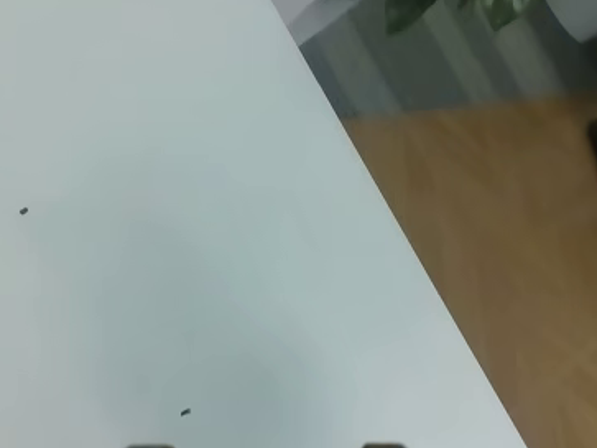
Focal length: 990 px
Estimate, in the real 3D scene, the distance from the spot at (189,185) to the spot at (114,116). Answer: My estimate is 2.3 inches.
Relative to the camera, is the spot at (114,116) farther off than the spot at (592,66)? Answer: No.
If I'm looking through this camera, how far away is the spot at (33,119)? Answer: Somewhere near 19.7 inches.
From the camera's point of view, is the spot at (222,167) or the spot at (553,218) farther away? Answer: The more distant is the spot at (553,218).
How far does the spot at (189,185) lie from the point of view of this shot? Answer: Looks like 22.5 inches.
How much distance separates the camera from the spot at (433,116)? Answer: The camera is 110.7 inches from the spot at (433,116).
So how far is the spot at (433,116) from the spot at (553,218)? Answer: Roughly 22.7 inches in a straight line.
